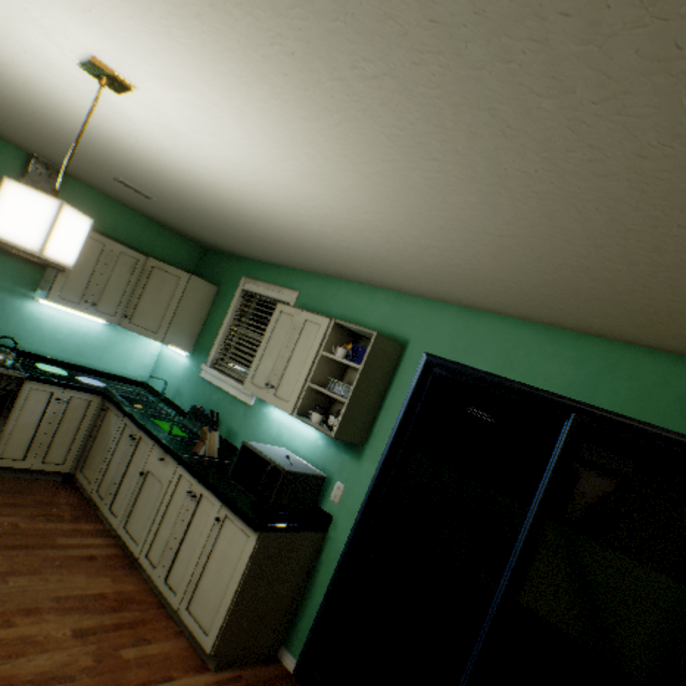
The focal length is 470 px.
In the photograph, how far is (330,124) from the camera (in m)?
1.44

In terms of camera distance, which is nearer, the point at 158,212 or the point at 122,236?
the point at 158,212

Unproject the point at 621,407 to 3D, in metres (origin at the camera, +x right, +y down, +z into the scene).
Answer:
(1.32, 0.31, 2.12)

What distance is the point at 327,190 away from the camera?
77.6 inches

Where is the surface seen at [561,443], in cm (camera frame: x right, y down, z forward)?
(111, 51, 227)

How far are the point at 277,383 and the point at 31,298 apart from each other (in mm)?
2529

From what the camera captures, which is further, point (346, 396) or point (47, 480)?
point (47, 480)

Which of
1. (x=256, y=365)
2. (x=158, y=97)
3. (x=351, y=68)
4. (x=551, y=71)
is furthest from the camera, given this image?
(x=256, y=365)

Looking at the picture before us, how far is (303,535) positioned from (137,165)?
2.41m

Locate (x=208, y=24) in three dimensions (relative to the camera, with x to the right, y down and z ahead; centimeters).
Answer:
(-32, -77, 123)

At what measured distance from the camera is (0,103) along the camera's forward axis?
9.48 feet

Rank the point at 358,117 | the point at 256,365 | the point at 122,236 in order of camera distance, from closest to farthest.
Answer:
the point at 358,117 < the point at 256,365 < the point at 122,236

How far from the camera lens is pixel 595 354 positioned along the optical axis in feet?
7.47

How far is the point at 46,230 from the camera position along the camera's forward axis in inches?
65.8

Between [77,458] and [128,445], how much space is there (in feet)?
2.66

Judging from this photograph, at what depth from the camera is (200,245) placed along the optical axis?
200 inches

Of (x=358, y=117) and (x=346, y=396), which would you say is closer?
(x=358, y=117)

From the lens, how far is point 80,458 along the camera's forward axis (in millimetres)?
4299

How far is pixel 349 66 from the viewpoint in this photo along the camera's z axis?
1139 millimetres

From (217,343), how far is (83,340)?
129cm

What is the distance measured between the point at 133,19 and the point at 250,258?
3.18 meters

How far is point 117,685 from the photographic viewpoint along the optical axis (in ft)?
7.53

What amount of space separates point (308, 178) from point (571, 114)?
1.16 metres
